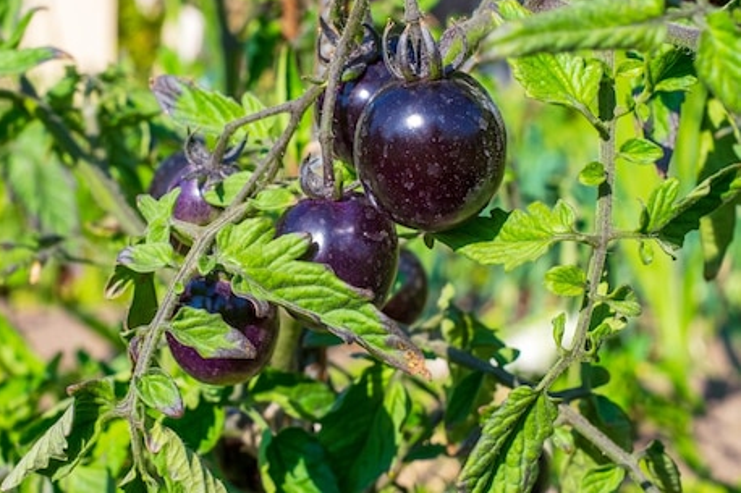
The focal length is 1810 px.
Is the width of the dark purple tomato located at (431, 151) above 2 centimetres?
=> Yes.
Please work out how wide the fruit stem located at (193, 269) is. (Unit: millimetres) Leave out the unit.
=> 4
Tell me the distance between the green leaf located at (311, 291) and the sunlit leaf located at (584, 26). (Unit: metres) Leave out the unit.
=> 0.133
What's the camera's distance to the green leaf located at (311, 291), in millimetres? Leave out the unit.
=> 535
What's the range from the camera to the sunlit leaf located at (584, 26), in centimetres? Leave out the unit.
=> 44.3
